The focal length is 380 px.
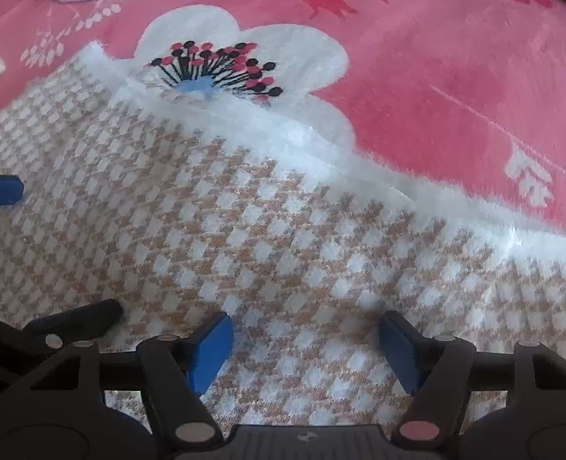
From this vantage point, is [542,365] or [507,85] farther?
[507,85]

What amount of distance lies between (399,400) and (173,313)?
0.096 metres

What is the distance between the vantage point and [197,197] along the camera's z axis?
160 millimetres

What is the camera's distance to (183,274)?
0.151 metres

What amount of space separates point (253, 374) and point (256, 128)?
0.106 metres

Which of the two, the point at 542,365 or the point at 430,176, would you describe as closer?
the point at 542,365

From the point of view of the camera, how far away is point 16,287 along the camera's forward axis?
0.558 ft

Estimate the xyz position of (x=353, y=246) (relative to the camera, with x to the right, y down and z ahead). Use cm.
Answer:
(2.7, 0.6, 14.7)

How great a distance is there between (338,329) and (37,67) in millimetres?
373

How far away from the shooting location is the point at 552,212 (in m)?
0.190

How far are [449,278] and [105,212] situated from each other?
0.517ft

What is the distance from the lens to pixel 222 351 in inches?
4.59

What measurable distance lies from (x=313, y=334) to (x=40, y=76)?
1.133 ft

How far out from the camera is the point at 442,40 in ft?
0.892

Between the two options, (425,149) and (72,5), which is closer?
(425,149)

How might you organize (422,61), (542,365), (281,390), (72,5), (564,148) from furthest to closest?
1. (72,5)
2. (422,61)
3. (564,148)
4. (281,390)
5. (542,365)

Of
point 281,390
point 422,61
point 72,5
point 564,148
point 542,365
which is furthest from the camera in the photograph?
point 72,5

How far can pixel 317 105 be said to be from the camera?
9.67 inches

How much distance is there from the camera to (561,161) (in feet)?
0.673

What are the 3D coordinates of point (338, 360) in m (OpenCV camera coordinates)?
(0.020, 0.049, 0.136)

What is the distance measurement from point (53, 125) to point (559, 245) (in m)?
0.292

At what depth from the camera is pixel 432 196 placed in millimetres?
146

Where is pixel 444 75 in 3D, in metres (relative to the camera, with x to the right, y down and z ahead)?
(0.119, -0.116, 0.250)
